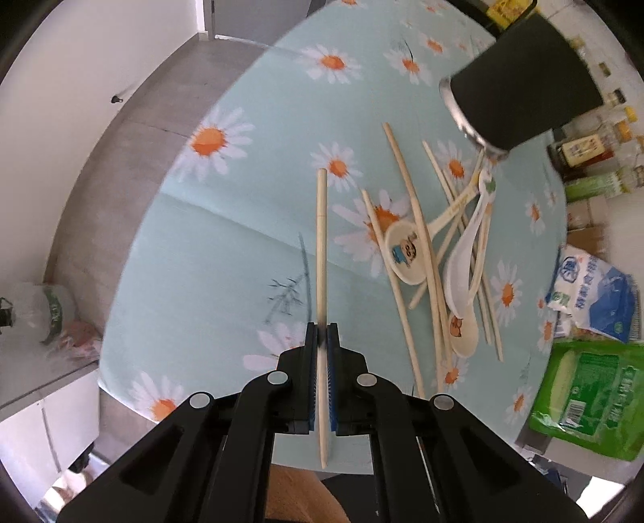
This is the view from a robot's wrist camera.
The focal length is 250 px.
real distance pixel (274, 368) to pixel (122, 286): 11 cm
pixel (126, 296) camera range: 12 cm
depth of pixel (140, 320): 12 cm
pixel (122, 286) distance to camera: 12 cm
